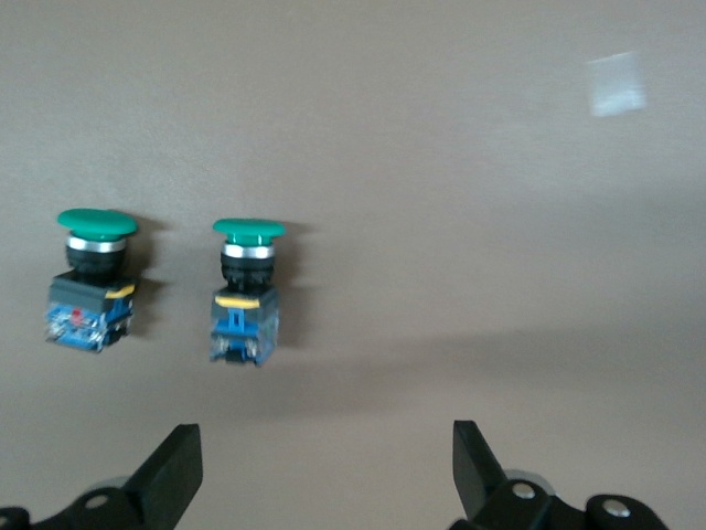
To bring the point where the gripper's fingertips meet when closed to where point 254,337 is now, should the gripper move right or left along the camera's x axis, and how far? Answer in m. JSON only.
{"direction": "left", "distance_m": 0.045}

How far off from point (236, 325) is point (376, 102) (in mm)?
145

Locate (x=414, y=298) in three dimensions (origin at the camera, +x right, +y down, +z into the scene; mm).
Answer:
(34, 17, 254)

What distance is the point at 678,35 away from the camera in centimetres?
22.0

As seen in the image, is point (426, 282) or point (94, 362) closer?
point (426, 282)

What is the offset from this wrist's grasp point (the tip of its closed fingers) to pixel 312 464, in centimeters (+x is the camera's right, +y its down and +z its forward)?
(-1.8, 6.4, 11.3)

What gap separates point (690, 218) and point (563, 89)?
0.100 m

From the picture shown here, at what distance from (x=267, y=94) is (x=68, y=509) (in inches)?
8.30

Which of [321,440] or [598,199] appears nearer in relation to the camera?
[598,199]

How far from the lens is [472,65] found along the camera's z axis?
0.755 ft

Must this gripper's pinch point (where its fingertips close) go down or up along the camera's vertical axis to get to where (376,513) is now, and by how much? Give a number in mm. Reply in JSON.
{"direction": "down", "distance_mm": 98}

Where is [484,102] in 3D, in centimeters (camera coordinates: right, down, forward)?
(7.0, -9.2, 23.3)

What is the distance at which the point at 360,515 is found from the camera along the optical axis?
0.280m

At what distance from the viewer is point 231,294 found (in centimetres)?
22.9

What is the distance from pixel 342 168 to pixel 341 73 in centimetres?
5.2

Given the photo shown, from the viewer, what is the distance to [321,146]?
0.800 ft

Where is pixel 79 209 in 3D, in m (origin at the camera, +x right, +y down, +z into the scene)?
(-0.163, -0.036, 0.249)

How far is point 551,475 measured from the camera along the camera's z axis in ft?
0.870

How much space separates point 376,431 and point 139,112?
0.241 m

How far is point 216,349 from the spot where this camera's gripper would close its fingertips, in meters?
0.100

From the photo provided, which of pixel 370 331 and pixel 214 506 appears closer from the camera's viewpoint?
pixel 370 331

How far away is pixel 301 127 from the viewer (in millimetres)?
243

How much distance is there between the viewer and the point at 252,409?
275 mm

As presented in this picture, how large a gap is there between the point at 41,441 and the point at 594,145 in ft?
1.302

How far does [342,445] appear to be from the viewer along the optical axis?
0.273m
